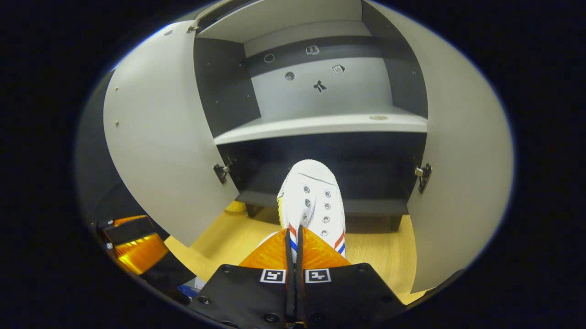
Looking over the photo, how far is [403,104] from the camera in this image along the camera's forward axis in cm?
25.7

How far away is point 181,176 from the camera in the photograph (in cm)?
23.7

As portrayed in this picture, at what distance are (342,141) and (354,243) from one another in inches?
14.14

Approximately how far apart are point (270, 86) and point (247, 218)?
54.6 centimetres

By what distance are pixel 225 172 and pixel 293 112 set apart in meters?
0.325

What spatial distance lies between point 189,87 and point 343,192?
19.10 inches

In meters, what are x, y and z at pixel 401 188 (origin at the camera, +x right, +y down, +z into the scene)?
(0.268, 0.059, 0.288)

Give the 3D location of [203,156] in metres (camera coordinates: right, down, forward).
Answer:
(-0.209, -0.030, 0.293)

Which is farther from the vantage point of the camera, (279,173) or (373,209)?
(279,173)

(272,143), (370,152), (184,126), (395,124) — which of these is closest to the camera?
(395,124)

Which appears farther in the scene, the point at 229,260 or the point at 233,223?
the point at 233,223

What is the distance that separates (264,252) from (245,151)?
386 mm

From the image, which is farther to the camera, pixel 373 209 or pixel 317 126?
pixel 373 209

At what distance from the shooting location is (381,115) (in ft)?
0.733

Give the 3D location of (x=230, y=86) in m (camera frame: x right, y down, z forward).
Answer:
(-0.203, -0.297, 0.368)

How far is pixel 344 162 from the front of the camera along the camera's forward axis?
0.460 metres

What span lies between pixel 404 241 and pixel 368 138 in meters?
0.377

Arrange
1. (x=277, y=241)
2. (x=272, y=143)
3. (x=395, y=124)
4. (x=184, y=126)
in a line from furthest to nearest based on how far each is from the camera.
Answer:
1. (x=272, y=143)
2. (x=184, y=126)
3. (x=395, y=124)
4. (x=277, y=241)

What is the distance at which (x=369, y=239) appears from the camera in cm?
30.7

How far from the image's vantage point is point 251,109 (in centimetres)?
47.4

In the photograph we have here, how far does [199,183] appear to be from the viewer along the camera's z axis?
0.281m

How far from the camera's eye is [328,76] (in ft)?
1.225

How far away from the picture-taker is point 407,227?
29.2cm
